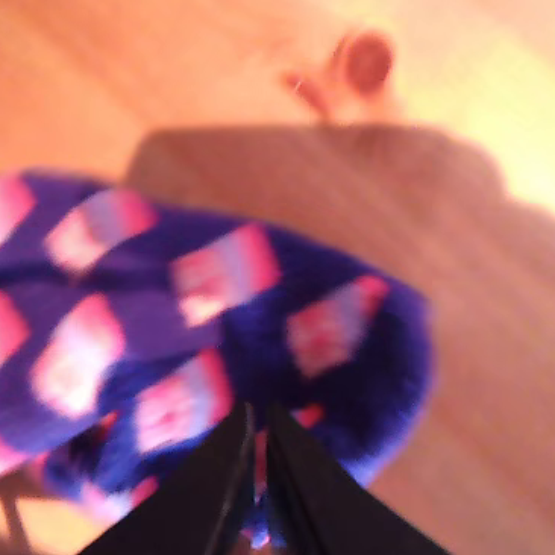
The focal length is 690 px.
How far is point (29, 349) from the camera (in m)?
0.140
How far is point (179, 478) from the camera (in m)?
0.099
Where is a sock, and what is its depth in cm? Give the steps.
Position in the image: (58, 322)
Edge pixels: (91, 181), (91, 508)
Apparent span = 508 - 181 = 327 px
Real span: about 7.1 cm
Depth = focal length * real span / apparent span = 690 * 7.1 / 327 = 15.0 cm
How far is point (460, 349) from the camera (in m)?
0.163
